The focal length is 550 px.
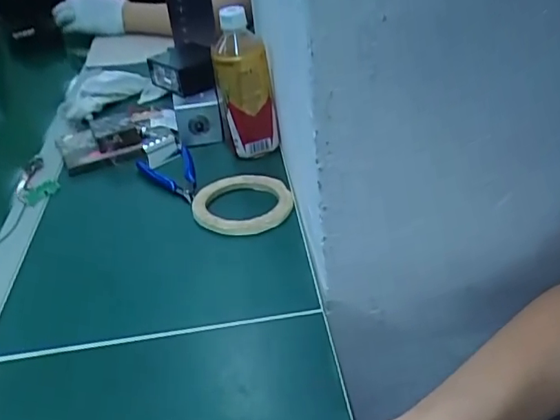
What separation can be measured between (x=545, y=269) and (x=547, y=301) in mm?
117

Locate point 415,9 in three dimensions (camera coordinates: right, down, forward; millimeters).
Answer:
(87, -129, 349)

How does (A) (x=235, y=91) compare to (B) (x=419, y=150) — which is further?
(A) (x=235, y=91)

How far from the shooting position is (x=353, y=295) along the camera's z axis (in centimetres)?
50.9

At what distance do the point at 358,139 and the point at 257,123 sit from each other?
12.55 inches

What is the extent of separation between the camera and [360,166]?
43.2 cm

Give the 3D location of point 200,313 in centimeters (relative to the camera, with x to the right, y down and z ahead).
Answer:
(-8.7, 11.4, 59.7)

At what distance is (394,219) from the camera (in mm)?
467

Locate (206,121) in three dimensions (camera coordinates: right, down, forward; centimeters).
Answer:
(-10.4, -12.4, 76.6)

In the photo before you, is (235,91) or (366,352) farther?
(235,91)

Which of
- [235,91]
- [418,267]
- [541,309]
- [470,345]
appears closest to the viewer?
[541,309]

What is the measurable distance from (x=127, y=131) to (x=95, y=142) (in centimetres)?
5.0

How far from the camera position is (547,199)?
0.479 m

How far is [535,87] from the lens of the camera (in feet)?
1.380

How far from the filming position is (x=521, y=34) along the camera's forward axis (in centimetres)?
39.2

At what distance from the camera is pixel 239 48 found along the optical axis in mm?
790

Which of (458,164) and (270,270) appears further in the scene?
(270,270)

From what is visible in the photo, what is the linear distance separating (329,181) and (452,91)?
115 millimetres

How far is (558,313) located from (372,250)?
0.155 meters

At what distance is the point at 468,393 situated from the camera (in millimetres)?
334

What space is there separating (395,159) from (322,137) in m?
0.065

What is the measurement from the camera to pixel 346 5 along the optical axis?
1.002 ft

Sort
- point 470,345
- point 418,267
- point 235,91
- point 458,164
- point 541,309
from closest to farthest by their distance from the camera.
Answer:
1. point 541,309
2. point 458,164
3. point 418,267
4. point 470,345
5. point 235,91
